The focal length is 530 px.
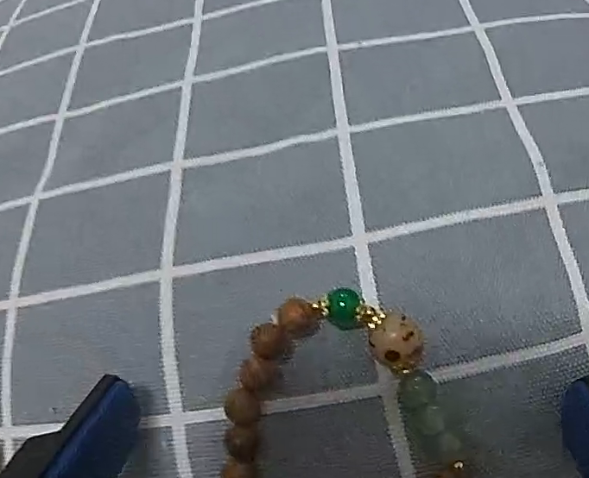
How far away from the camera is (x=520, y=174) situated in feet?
0.43

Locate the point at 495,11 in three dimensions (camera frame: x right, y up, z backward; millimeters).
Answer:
(70, 82, -168)

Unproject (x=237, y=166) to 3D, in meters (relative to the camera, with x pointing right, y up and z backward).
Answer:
(-0.017, 0.021, -0.151)

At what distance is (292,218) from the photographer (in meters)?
0.14

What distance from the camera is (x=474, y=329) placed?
4.59 inches

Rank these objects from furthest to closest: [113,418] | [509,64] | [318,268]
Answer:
[509,64], [318,268], [113,418]

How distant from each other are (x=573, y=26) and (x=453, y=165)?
0.08m

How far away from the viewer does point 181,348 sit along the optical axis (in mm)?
127

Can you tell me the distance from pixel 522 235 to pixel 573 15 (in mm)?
100

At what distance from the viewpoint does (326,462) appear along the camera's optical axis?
4.34 inches

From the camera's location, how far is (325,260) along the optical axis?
131mm

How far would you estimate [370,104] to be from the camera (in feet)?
0.51

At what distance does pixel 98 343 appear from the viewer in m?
0.13

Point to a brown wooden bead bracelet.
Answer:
(351, 440)

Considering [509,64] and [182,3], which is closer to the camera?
[509,64]

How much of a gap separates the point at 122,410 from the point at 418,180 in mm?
93

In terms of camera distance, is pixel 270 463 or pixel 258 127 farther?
pixel 258 127

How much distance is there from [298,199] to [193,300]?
0.04m
